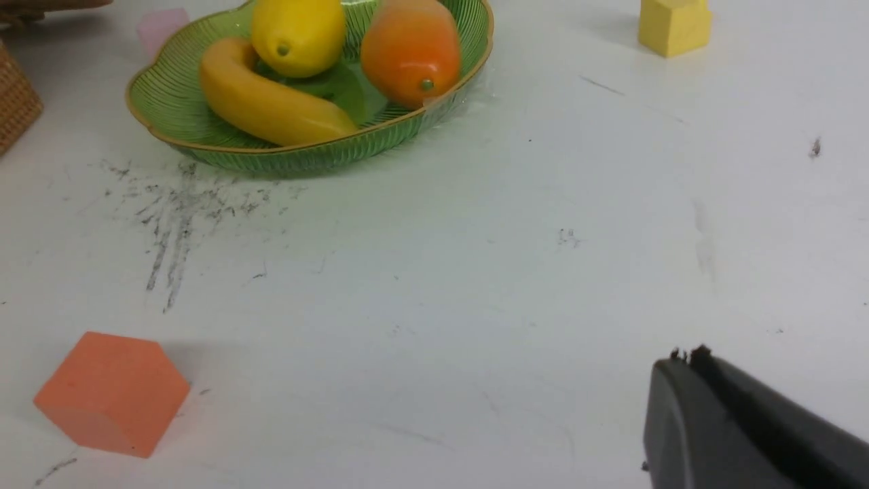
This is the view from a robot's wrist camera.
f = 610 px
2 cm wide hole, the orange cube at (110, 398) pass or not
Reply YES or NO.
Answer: NO
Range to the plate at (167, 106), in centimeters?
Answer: 42.1 cm
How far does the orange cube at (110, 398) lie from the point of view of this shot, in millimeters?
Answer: 236 mm
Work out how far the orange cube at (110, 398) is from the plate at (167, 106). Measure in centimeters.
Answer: 25.0 cm
